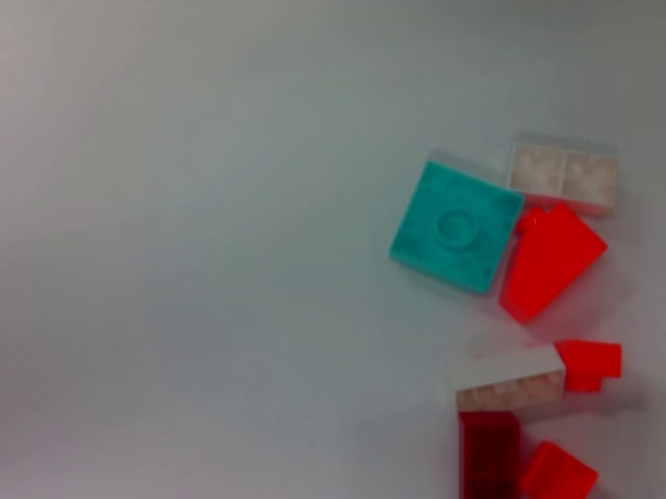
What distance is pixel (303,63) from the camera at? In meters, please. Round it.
0.22
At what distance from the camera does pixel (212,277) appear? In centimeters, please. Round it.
20
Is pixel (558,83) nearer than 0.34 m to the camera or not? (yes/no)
yes
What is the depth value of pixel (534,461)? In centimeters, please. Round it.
18
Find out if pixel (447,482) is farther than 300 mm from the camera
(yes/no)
no
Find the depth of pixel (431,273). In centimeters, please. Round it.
19
